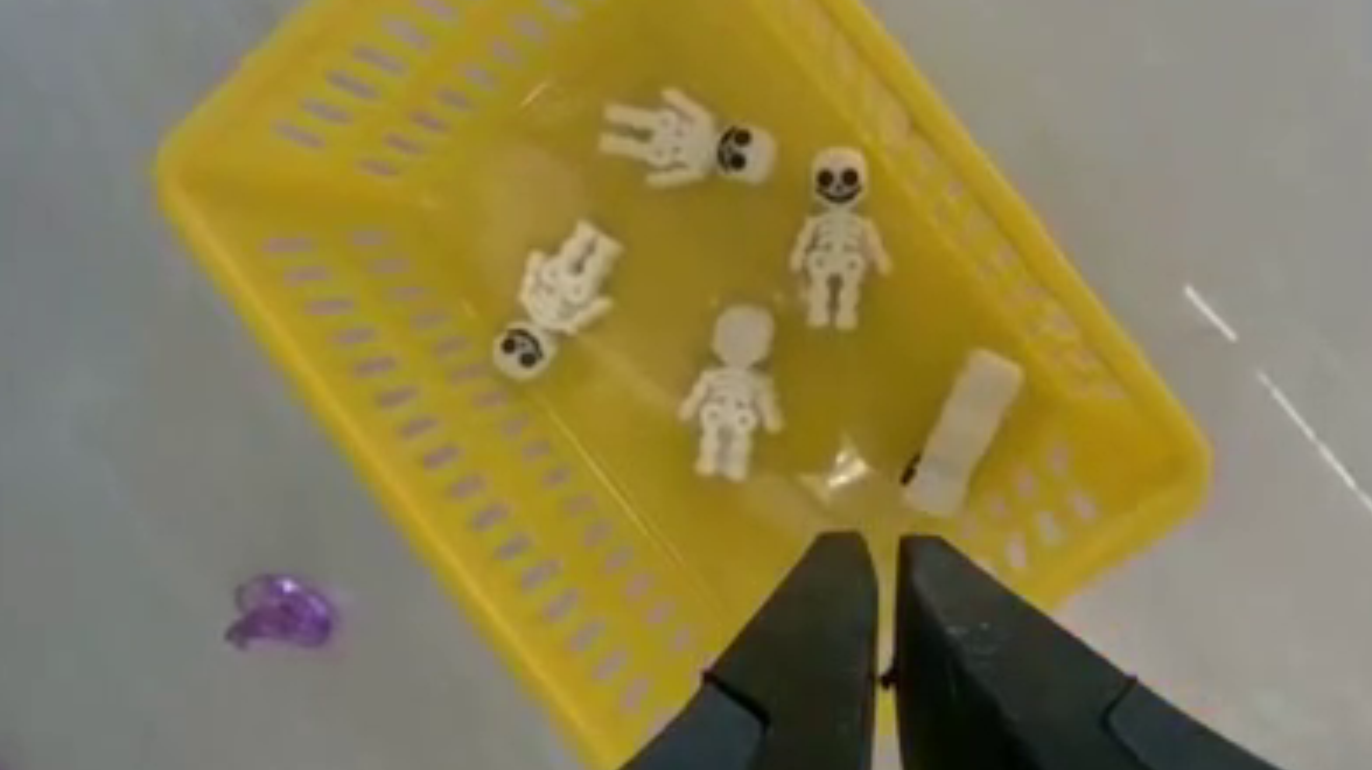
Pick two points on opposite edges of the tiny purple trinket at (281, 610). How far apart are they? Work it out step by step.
True span ≈ 2.0 cm
Edges: (243, 610), (334, 610)
Apparent span = 334 - 243 = 91 px
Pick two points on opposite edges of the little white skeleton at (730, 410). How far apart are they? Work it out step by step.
True span ≈ 3.2 cm
Edges: (721, 318), (737, 478)
Apparent span = √((737 - 721)² + (478 - 318)²) = 161 px
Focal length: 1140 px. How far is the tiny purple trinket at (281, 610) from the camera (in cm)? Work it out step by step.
Distance from the camera = focal length · true span / apparent span = 1140 · 2.0 / 91 = 25.1 cm
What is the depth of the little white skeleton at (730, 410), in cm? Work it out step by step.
Distance from the camera = focal length · true span / apparent span = 1140 · 3.2 / 161 = 22.7 cm
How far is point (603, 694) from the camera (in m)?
0.200
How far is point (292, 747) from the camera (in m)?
0.263
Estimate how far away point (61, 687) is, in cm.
27.1
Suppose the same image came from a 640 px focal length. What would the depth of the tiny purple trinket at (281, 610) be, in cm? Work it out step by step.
Distance from the camera = focal length · true span / apparent span = 640 · 2.0 / 91 = 14.1 cm
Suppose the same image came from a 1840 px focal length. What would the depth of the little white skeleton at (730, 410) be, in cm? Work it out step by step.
Distance from the camera = focal length · true span / apparent span = 1840 · 3.2 / 161 = 36.6 cm
